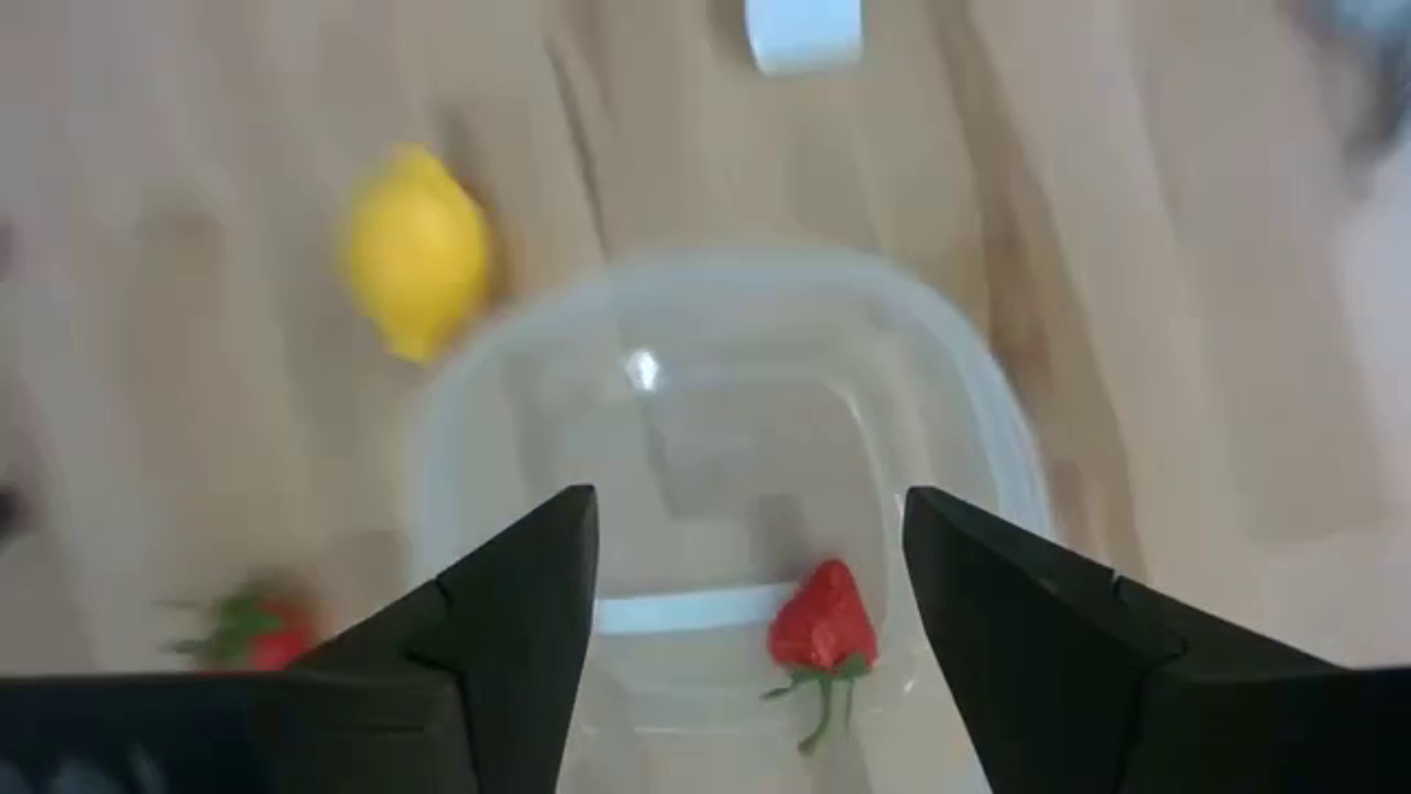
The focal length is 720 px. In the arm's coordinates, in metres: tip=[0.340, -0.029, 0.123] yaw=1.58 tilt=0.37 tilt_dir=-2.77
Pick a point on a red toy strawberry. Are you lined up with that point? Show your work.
Red toy strawberry: pixel (821, 629)
Where the gripper would land: (784, 442)
Offset right in the image ~ 0.011 m
Offset up in the image ~ -0.055 m
Image right, in the arm's axes = (cos(yaw), sin(yaw)) = (cos(1.58), sin(1.58)) = (-0.009, 1.000)
Image up, in the arm's axes = (-sin(yaw), cos(yaw)) = (-1.000, -0.009)
Move = offset right * image right + offset up * image up = 0.011 * (-0.009, 1.000) + (-0.055) * (-1.000, -0.009) = (0.055, 0.011) m
Goal = tip + move = (0.340, -0.029) + (0.055, 0.011) = (0.395, -0.018) m
Length of the move = sqrt(0.055**2 + 0.011**2) = 0.056 m
Lined up (within 0.02 m)? 0.056 >= 0.02, so no
